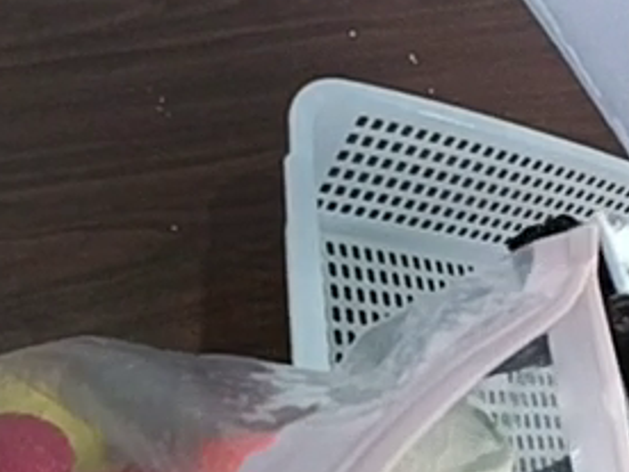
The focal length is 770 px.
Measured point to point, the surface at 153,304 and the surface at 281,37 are 0.26 m apart.
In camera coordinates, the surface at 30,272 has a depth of 0.41 m.
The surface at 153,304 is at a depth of 0.44 m.
